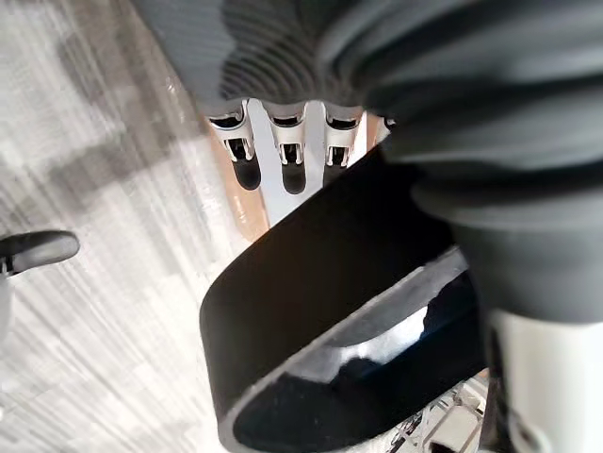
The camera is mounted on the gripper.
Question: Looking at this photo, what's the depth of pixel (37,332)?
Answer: 0.585 m.

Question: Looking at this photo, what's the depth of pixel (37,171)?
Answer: 0.484 m.

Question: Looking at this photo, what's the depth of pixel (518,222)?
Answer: 0.049 m.

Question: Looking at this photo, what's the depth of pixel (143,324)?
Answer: 0.725 m.

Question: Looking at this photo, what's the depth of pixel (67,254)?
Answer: 0.550 m.

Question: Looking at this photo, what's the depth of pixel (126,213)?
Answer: 0.596 m.

